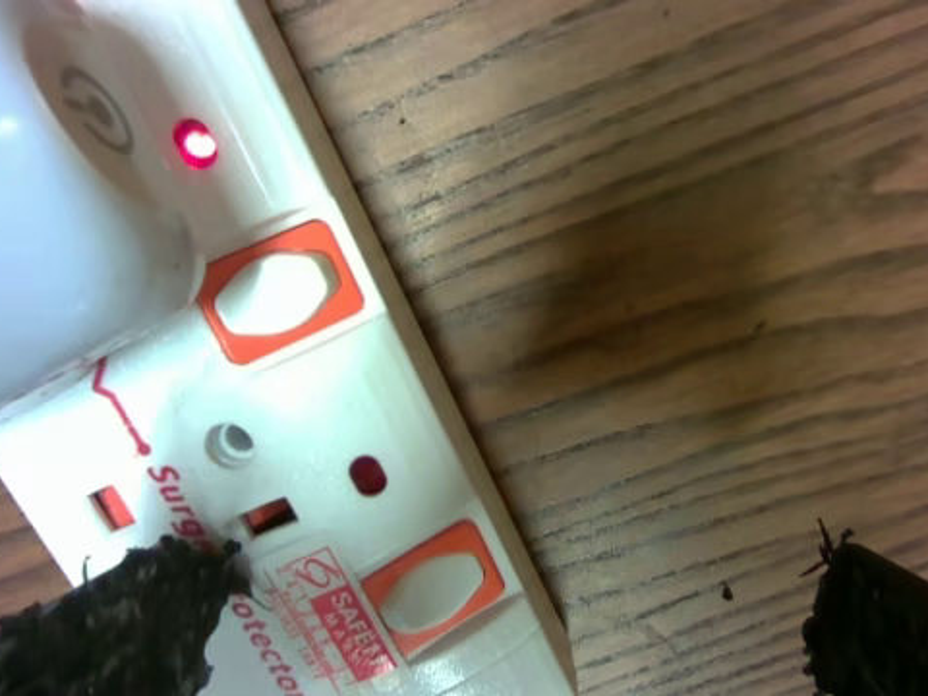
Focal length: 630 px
**my fingertips and the glowing red light at column 194, row 138, less than 160 mm apart?**
Yes.

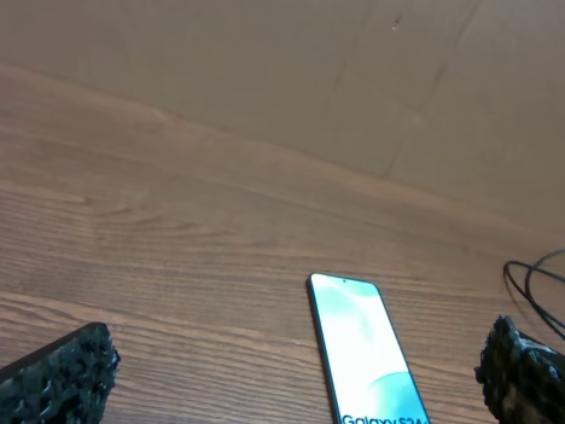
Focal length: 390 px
**my fingertips and the phone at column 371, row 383, less than 500 mm apart?**
Yes.

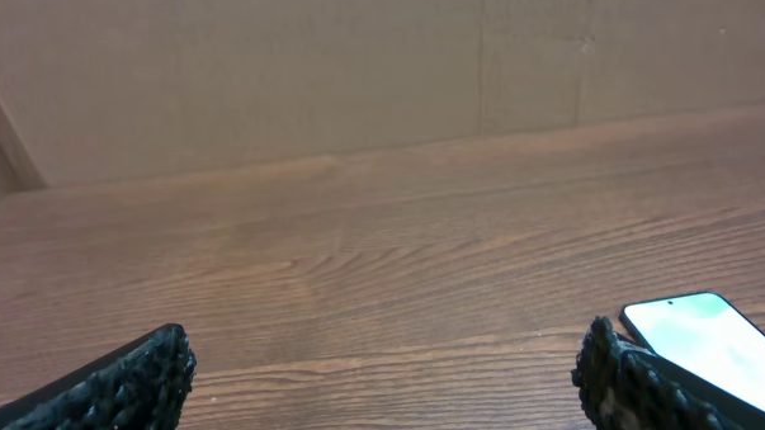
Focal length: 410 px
**my fingertips and the phone, less than 600 mm apart?**
Yes.

